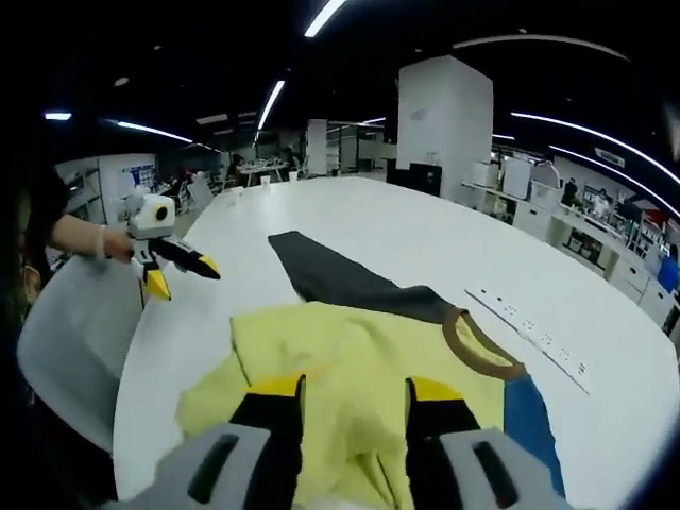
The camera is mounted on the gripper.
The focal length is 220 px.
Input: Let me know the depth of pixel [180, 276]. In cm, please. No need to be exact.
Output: 37
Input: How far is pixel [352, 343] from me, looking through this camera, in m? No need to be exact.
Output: 0.25
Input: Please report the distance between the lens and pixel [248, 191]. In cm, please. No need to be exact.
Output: 127
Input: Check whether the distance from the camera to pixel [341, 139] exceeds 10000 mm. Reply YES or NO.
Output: NO
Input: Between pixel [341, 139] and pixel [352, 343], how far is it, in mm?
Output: 6045
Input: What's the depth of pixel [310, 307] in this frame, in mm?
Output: 300
